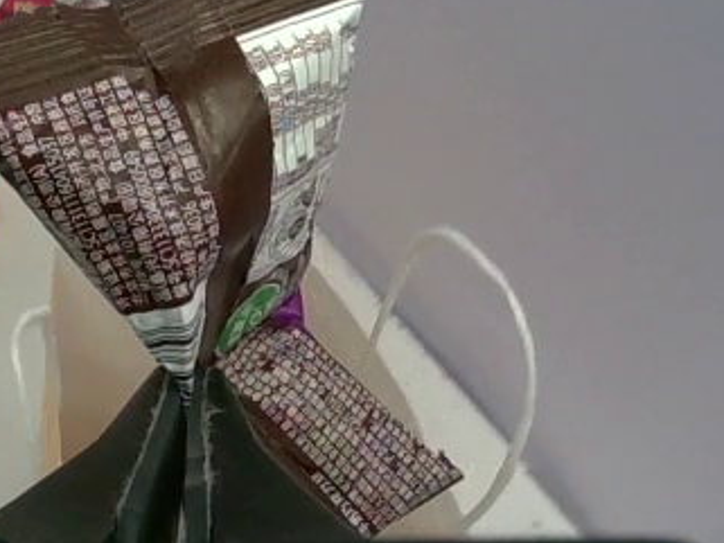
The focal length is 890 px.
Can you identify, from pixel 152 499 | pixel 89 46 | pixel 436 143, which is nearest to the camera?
pixel 152 499

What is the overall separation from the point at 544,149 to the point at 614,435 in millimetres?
190

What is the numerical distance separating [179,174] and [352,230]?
1.930 ft

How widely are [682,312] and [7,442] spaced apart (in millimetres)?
413

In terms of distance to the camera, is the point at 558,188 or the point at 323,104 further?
the point at 558,188

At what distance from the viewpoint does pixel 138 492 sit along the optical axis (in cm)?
8.9

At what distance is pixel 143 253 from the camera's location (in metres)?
0.116

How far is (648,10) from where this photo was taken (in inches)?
17.93

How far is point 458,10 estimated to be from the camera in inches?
21.22

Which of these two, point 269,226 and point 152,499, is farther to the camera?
point 269,226

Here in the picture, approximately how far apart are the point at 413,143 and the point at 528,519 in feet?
0.889

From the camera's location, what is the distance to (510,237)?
22.91 inches

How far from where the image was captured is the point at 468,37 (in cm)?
54.3

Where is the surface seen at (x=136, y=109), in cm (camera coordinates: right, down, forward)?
(-2.8, -2.1, 10.9)

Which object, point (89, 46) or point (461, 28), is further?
point (461, 28)

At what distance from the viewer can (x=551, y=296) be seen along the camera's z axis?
57.8 cm

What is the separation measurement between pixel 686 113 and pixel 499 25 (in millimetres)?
118

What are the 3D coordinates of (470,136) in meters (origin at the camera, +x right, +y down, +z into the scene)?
(0.066, -0.085, 0.573)

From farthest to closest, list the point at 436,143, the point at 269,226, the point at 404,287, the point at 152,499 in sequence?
the point at 404,287 > the point at 436,143 > the point at 269,226 > the point at 152,499

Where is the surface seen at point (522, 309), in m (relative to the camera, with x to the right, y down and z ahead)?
(0.102, 0.025, 0.596)

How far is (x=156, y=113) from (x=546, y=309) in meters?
0.497

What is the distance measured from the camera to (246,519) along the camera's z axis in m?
0.083

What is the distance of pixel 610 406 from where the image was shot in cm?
57.8
